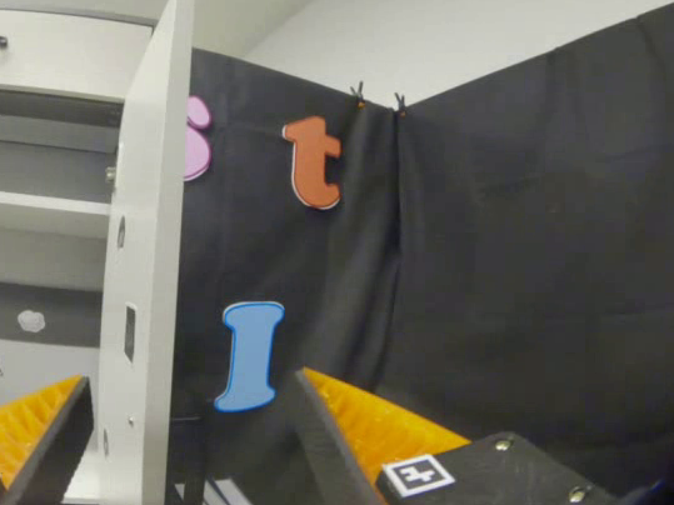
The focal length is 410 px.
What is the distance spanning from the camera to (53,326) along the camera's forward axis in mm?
578

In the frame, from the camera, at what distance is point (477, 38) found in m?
1.049

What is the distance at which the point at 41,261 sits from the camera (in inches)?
22.53

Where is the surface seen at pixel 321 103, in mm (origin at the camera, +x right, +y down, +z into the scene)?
(-20, -457, 1039)

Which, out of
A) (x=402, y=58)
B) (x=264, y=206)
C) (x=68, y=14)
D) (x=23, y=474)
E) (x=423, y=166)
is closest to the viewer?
(x=23, y=474)

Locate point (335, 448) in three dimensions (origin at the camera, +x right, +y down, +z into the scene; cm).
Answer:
(0.5, 6.2, 10.3)

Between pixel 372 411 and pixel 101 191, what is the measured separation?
687mm

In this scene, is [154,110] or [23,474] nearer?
[23,474]

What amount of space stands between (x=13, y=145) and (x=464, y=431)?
45.92 inches

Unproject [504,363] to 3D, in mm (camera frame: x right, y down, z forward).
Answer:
(387, 270, 810)

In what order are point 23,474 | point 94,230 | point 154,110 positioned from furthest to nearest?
1. point 94,230
2. point 154,110
3. point 23,474

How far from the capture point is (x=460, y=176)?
0.967 meters

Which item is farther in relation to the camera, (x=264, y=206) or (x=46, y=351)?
(x=264, y=206)

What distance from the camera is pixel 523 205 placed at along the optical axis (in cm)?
83.9

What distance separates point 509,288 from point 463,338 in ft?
0.537

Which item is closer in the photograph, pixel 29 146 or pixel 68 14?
pixel 68 14

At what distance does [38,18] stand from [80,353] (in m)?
0.654

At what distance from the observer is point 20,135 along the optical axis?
0.481m

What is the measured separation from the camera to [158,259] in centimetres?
19.7

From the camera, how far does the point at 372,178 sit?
3.471 ft

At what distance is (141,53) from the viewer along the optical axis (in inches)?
16.89

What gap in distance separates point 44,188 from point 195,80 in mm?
489

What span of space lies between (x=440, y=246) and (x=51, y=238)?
33.89 inches
